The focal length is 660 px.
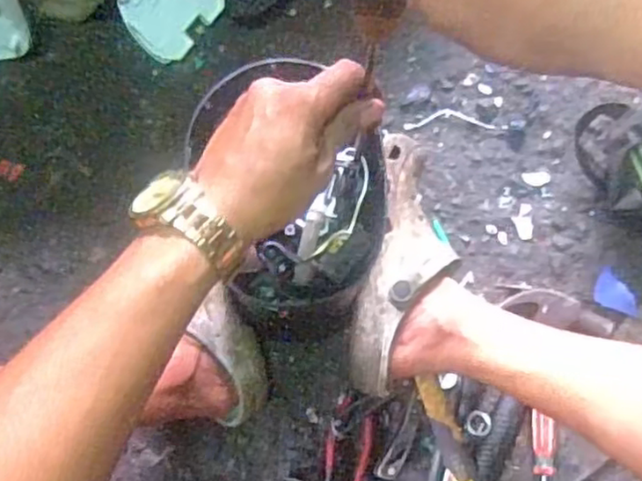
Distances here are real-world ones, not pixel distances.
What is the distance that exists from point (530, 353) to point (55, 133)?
1.891ft

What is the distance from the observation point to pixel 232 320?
655 millimetres

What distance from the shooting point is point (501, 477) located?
699mm

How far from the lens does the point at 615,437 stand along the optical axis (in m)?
0.530

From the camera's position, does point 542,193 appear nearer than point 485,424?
No

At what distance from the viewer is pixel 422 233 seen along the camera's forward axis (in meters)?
0.656

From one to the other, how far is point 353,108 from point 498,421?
0.447 metres

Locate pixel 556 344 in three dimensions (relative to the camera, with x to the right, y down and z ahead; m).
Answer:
(0.210, 0.093, 0.592)

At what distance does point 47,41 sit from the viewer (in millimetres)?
773

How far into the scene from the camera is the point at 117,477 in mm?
695

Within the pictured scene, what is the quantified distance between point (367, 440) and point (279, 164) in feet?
1.430

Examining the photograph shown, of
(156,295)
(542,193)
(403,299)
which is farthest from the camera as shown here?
(542,193)

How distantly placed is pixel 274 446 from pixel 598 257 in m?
0.422

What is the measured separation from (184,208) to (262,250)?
14.7 cm

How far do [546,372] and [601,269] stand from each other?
0.744ft

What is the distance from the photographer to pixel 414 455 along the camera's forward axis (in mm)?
712

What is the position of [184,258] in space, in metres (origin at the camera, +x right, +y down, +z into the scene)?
(-0.072, 0.010, 0.345)

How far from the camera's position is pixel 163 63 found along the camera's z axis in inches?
30.83

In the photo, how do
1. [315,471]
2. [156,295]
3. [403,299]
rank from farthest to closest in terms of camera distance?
[315,471], [403,299], [156,295]

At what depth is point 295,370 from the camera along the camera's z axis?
0.727 meters

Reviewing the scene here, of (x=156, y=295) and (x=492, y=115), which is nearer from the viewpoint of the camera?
(x=156, y=295)

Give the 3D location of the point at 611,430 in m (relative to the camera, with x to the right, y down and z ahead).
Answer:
(0.235, 0.154, 0.532)

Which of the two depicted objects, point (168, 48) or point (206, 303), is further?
point (168, 48)
